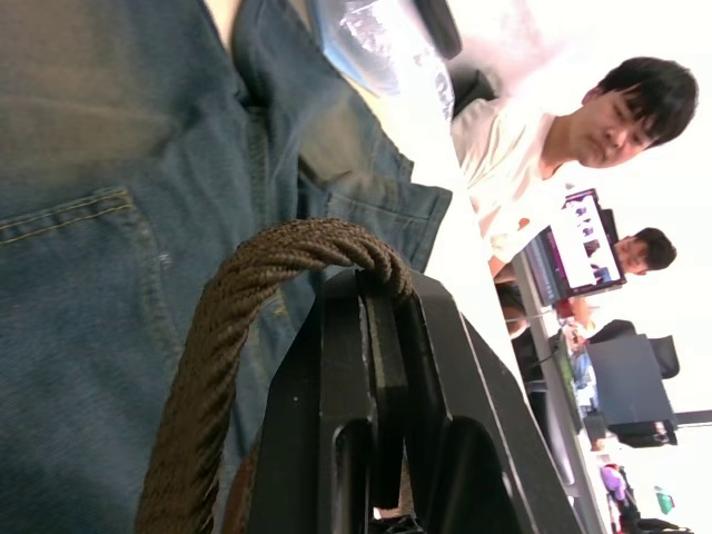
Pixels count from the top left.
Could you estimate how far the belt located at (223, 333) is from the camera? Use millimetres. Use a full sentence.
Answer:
The camera sees the belt located at (223, 333) at a depth of 65mm.
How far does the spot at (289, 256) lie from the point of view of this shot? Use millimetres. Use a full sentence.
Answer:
Along the camera's viewing axis, the spot at (289, 256) is 68mm out.
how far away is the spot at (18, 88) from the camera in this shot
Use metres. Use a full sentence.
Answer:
Measured from the camera, the spot at (18, 88) is 0.176m away.
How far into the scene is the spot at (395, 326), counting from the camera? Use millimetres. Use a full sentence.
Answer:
The distance from the camera to the spot at (395, 326) is 74mm.
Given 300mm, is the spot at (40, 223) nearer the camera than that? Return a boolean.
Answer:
True
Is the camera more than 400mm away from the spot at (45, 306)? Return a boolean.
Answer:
False
